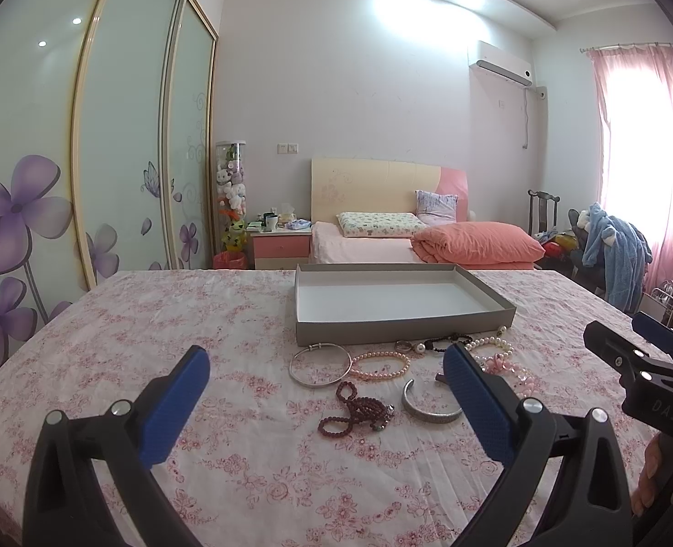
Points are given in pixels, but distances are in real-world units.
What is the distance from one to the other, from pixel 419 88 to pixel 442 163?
769mm

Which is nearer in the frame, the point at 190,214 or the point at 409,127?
the point at 190,214

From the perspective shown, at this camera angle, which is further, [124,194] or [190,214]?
[190,214]

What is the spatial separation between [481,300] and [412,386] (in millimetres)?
260

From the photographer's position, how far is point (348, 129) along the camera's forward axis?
221.4 centimetres

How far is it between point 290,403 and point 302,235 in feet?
6.290

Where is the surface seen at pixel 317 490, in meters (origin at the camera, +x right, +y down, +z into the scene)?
(-0.013, 0.159, 0.161)

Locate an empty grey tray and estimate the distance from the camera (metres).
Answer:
(403, 328), 0.342 metres

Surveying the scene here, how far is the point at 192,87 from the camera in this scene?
1510mm

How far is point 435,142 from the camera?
92.07 inches

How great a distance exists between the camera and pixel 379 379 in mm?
285

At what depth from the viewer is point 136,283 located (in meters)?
0.479

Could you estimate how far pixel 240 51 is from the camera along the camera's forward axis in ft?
5.921

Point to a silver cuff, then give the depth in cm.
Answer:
(430, 405), 24.5 cm

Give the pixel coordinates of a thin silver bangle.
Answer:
(320,365)

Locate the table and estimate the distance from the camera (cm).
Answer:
(146, 338), 31.6 cm

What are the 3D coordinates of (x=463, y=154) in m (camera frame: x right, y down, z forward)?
(1.261, -1.174, 2.405)

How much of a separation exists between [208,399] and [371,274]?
0.373 meters

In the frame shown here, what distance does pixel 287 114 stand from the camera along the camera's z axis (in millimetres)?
2099

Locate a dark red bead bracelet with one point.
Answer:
(358,411)

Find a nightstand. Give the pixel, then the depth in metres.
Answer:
(279,246), 2.118 metres

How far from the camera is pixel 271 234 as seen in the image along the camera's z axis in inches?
81.84

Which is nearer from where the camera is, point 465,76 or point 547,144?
point 465,76
